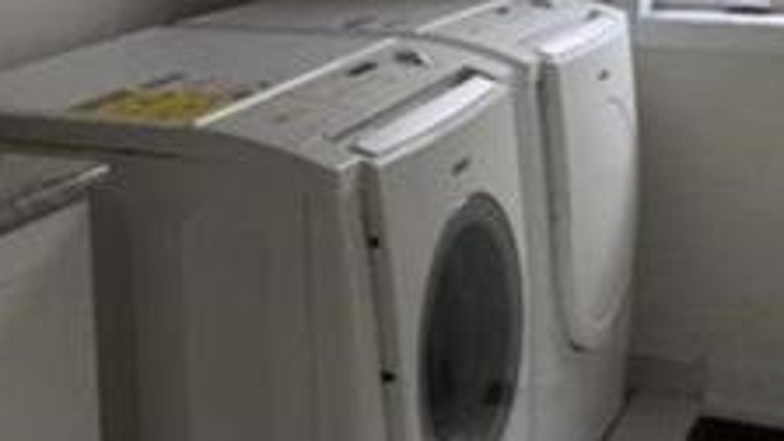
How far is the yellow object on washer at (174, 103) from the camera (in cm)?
170.8
